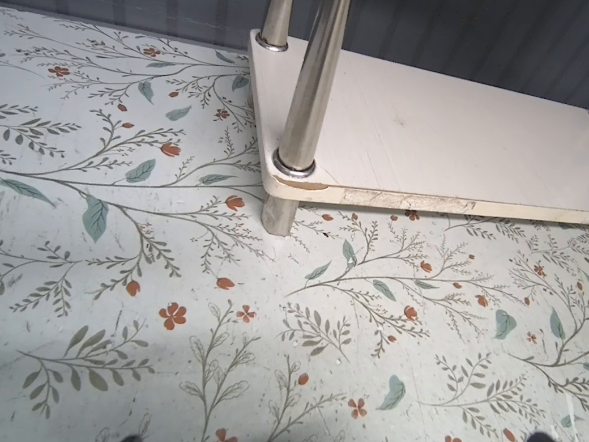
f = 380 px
* **point column 40, row 335/point column 263, row 66 closer to camera:** point column 40, row 335
* **farther target (point column 75, row 214, point column 146, row 132):** point column 146, row 132
* **further back: point column 306, row 141 or point column 391, row 123:** point column 391, row 123
* **point column 366, row 254 camera distance (inches):** 12.6
